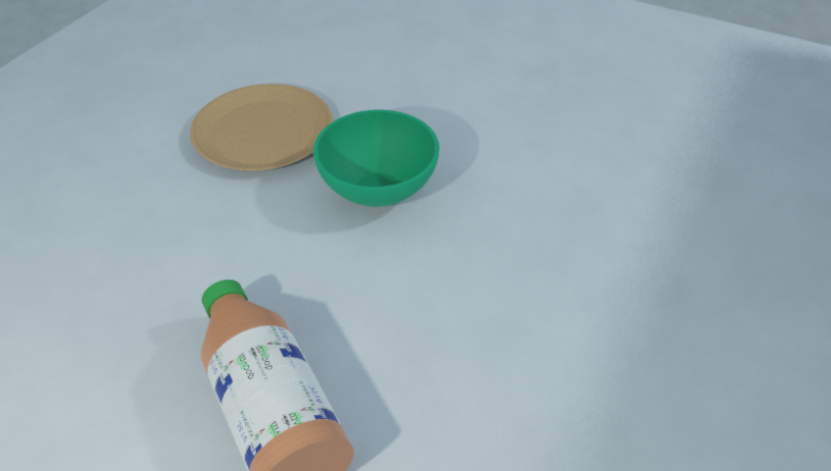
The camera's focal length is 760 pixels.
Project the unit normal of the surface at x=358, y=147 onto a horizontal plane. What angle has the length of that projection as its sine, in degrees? 51
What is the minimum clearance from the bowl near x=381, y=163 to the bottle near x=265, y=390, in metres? 0.116
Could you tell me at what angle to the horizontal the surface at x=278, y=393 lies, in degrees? 3
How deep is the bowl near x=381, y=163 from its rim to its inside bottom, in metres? 0.045
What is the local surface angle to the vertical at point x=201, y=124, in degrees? 61
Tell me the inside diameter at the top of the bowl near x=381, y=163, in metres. 0.099
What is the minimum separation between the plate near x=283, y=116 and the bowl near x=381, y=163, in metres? 0.030
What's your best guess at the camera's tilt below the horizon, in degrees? 46
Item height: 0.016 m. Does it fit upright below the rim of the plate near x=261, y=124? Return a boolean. false
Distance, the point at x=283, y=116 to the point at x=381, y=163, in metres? 0.126
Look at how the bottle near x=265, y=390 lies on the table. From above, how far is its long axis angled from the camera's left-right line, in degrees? 61
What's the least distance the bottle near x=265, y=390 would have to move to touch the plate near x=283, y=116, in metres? 0.155
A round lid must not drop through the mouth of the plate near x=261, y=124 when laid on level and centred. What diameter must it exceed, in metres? 0.128
